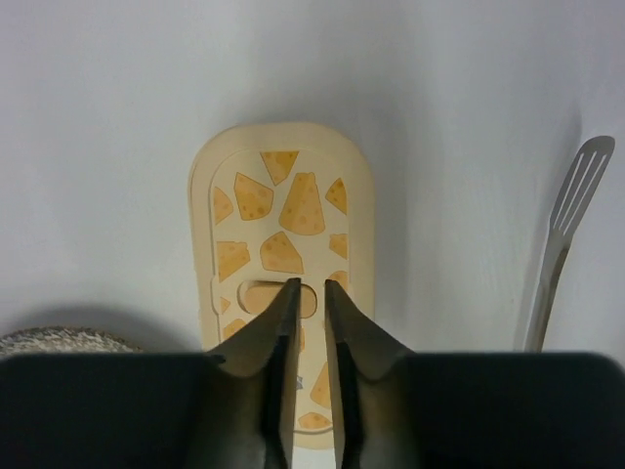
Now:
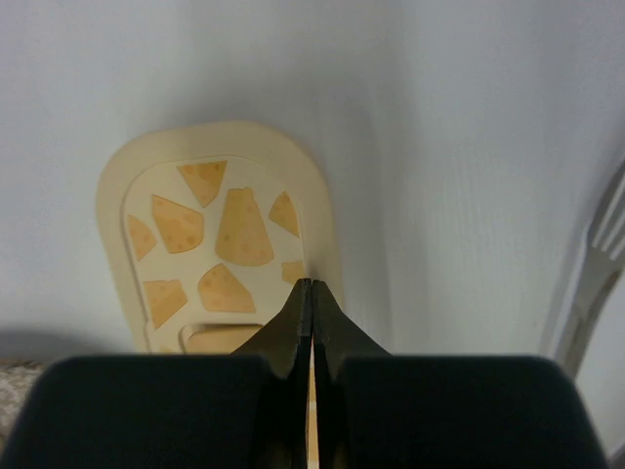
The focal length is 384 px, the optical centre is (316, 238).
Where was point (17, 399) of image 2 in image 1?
hidden
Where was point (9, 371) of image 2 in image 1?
[74, 336]
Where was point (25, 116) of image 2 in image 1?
[102, 131]
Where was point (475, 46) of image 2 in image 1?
[446, 69]
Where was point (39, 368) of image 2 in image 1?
[98, 334]
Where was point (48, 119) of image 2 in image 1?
[118, 133]
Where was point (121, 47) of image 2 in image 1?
[175, 77]
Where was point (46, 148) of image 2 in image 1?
[115, 155]
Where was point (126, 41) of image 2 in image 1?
[179, 73]
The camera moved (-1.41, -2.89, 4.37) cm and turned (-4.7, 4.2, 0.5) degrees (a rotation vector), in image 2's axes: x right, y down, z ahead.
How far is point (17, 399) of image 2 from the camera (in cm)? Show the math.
Same point in image 1: hidden, so can't triangulate
Depth by eye ≈ 24.6 cm
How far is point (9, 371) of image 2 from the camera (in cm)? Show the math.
Same point in image 1: (74, 336)
Lens distortion: small
Without the rotation = (74, 336) rotated by (4.7, -4.2, -0.5) degrees = (38, 309)
Parallax in y = 309 − 371 = -62 px
Pixels from centre = 309 − 238 = 71 px
Depth = (focal length × move down − pixels from centre × move ahead) ÷ parallax = (384 × (-2.89) − 71 × 4.37) ÷ (-62) = (-1109.76 − 310.27) ÷ (-62) = -1420.03 ÷ (-62) = 22.9 cm
